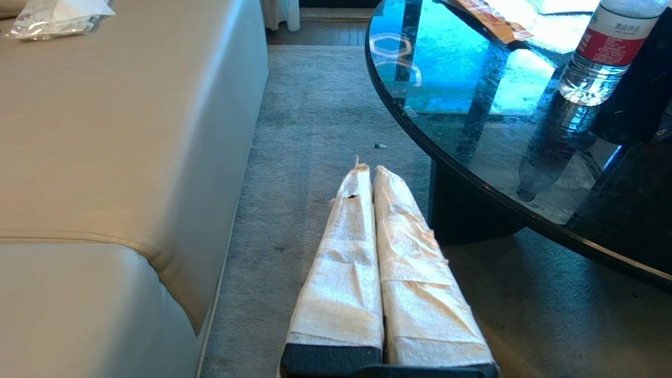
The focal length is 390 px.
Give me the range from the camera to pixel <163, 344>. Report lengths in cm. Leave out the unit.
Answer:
43.1
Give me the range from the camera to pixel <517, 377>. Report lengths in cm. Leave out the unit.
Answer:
69.9
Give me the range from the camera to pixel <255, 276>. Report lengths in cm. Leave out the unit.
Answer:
84.2
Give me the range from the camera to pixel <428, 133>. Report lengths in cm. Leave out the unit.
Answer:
48.8
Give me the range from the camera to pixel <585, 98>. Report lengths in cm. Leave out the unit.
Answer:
51.9
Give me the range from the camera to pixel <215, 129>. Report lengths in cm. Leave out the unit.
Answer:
59.8
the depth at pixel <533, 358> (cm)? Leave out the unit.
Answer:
72.1
